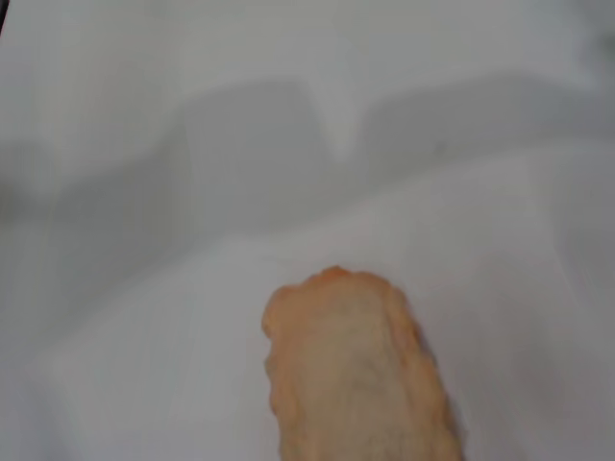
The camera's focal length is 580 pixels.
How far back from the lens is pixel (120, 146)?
Approximately 0.349 m.
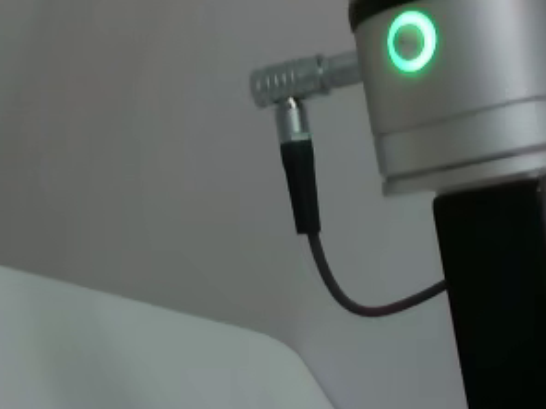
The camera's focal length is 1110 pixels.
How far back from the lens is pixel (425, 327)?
Approximately 0.702 m.
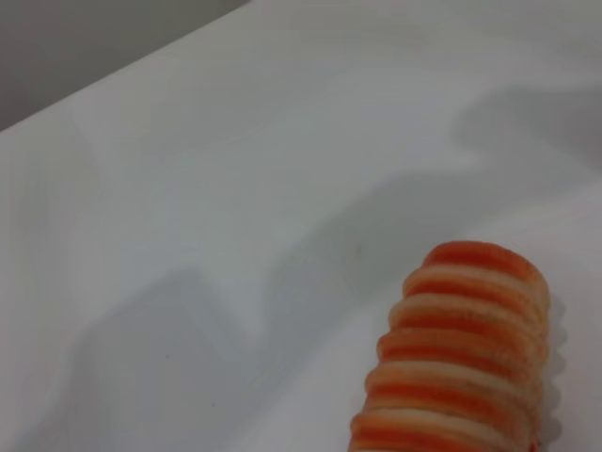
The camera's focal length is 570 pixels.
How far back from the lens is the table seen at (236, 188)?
Approximately 0.377 m.
